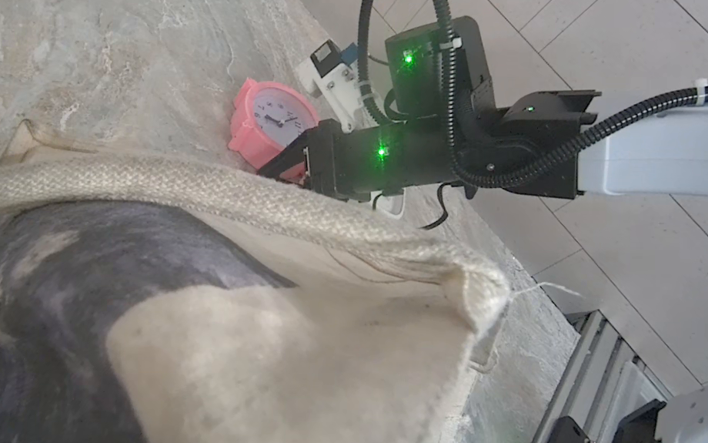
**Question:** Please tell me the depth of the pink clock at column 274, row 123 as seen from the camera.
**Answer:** 58.0 cm

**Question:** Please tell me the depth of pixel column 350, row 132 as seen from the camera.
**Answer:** 48.0 cm

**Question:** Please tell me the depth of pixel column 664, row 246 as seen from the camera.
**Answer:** 74.5 cm

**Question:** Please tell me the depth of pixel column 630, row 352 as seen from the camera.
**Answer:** 81.6 cm

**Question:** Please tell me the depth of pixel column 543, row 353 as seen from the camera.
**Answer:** 71.6 cm

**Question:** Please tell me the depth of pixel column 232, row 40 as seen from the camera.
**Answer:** 64.6 cm

